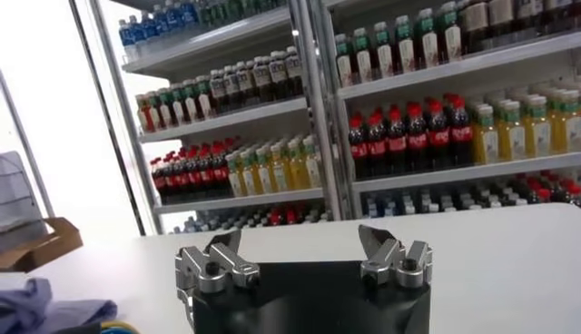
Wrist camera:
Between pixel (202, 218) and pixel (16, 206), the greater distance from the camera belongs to pixel (16, 206).
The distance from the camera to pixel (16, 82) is 2.43 meters.
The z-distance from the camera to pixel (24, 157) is 2.62 meters.
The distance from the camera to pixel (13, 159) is 2.62 meters.
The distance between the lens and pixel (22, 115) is 2.51 meters.
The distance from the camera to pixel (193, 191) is 1.42 meters.
